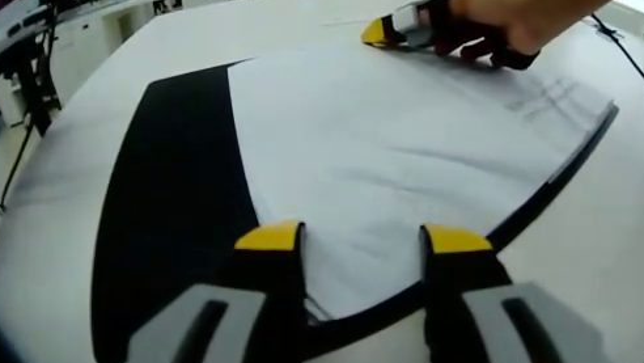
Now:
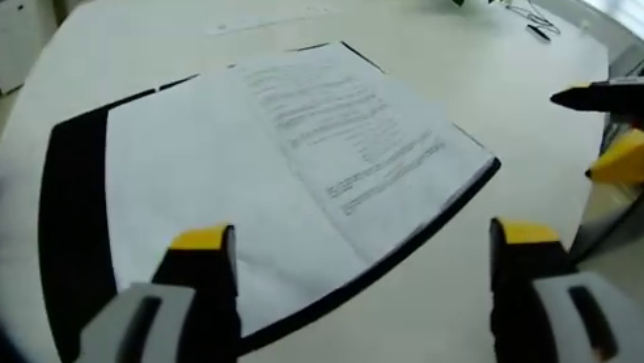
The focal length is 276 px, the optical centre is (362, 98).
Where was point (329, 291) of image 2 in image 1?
[543, 187]
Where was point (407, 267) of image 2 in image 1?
[588, 173]
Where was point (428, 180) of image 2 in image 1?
[576, 110]
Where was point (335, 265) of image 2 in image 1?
[538, 165]
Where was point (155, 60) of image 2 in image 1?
[272, 39]
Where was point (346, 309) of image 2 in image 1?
[557, 210]
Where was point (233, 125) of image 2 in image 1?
[389, 72]
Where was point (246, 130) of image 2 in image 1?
[405, 75]
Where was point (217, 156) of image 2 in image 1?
[383, 92]
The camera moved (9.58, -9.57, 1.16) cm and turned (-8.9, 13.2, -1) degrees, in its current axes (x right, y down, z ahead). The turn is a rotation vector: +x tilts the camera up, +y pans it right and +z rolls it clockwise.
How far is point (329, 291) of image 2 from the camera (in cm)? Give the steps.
In image 1: (543, 187)
Lens distortion: too large to triangulate
Estimated depth ≈ 14.9 cm
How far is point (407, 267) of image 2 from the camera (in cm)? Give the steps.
In image 1: (588, 173)
Lens distortion: too large to triangulate
Estimated depth ≈ 17.9 cm
